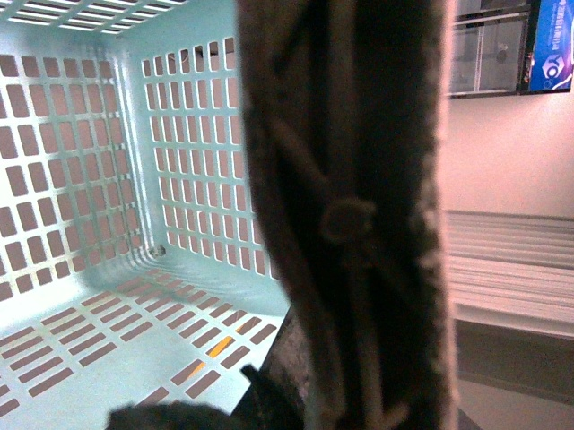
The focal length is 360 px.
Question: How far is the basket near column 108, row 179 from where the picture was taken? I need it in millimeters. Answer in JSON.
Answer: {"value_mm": 315}

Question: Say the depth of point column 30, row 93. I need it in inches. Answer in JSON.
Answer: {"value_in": 9.9}

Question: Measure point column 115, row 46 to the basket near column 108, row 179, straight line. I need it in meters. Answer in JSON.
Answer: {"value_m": 0.110}

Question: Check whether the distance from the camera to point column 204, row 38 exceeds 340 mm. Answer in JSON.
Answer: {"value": false}

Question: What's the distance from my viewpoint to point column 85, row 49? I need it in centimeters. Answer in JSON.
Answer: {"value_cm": 27.3}

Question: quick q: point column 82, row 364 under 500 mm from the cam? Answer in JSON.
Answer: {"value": true}

